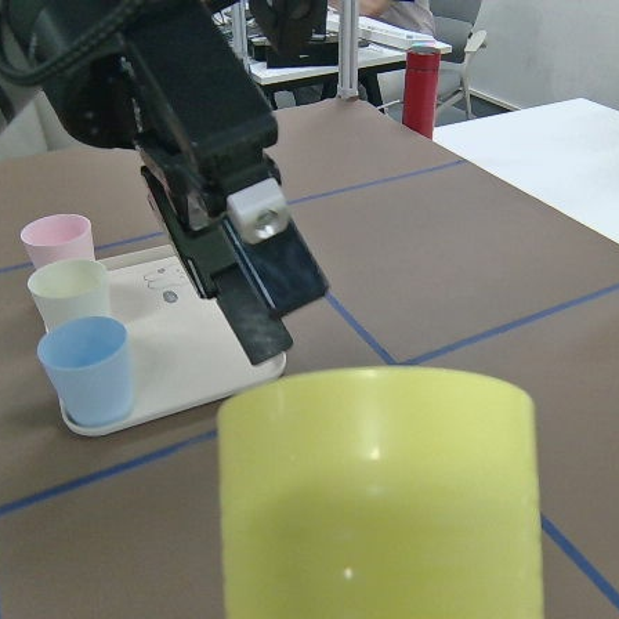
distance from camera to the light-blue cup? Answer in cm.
60.2 centimetres.

